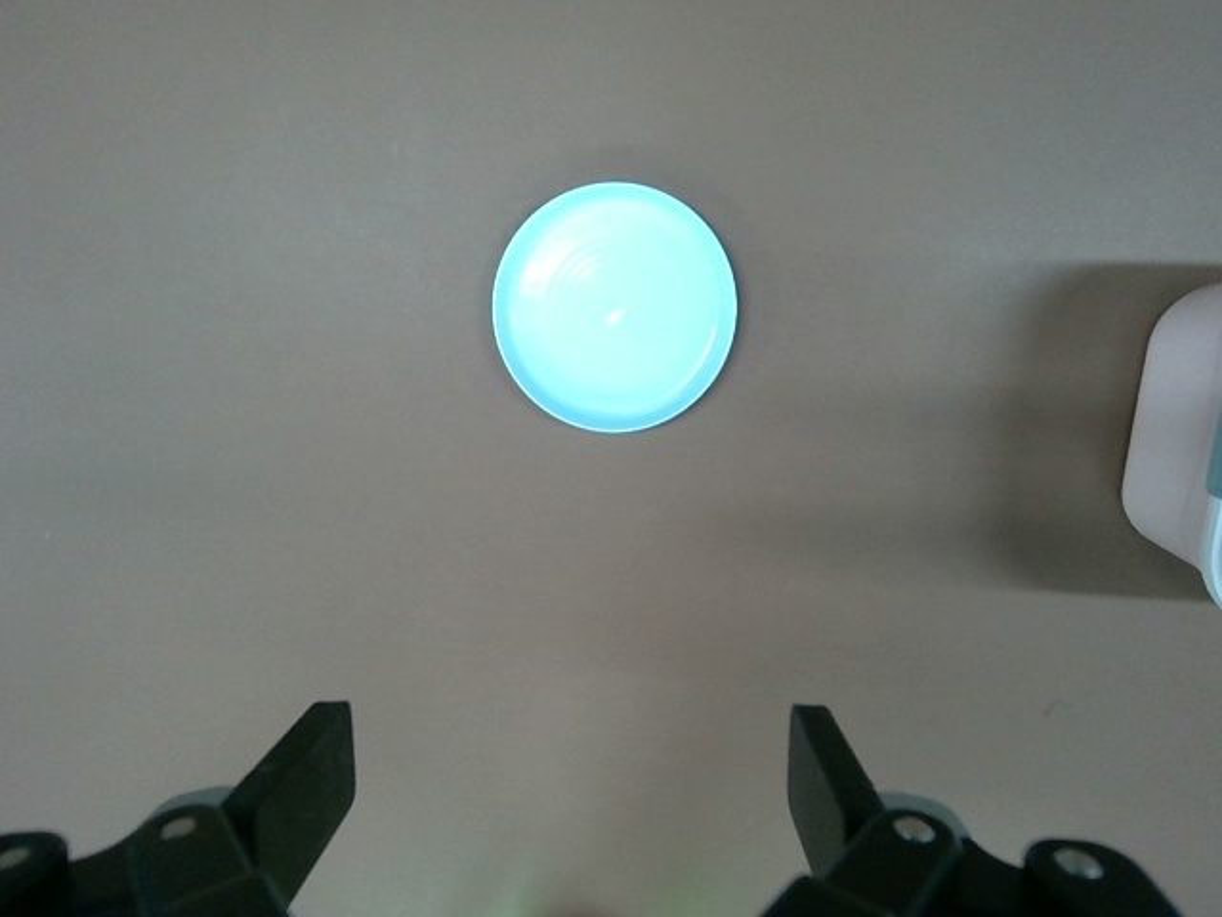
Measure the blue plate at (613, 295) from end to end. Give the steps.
True size ≈ 18.4 cm
Endpoints: (614, 184), (614, 430)
Size in pixels = 430 - 184 = 246 px
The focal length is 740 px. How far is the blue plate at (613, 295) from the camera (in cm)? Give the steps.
Depth = focal length * true size / size in pixels = 740 * 18.4 / 246 = 55.3 cm
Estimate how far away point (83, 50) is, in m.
0.567
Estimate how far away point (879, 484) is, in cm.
58.8
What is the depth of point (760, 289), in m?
0.565
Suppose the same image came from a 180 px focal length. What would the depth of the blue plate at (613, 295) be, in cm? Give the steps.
Depth = focal length * true size / size in pixels = 180 * 18.4 / 246 = 13.5 cm
